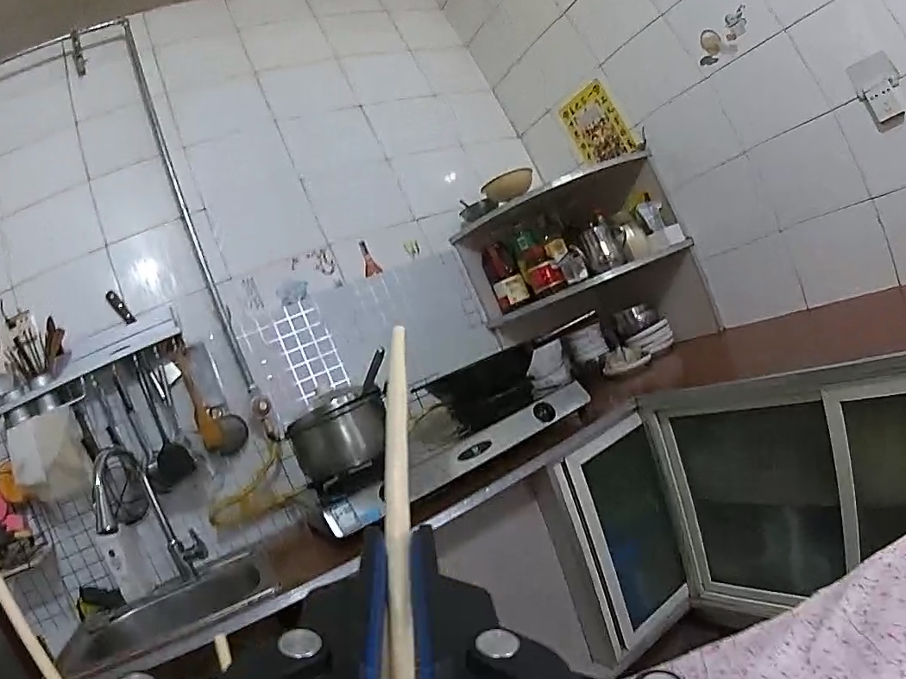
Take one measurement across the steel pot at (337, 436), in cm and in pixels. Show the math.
Physical size ≈ 17.5 cm
Opposite edges: (327, 396), (356, 470)
Size in pixels = √((356 - 327)² + (470 - 396)²) = 79 px
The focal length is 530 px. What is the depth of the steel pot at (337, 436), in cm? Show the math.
Distance = focal length · physical size / size in pixels = 530 · 17.5 / 79 = 117.4 cm
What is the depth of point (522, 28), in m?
1.636
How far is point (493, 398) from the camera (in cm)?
131.6
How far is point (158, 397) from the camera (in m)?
1.338
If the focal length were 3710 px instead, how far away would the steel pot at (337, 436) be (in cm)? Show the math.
Distance = focal length · physical size / size in pixels = 3710 · 17.5 / 79 = 821.8 cm
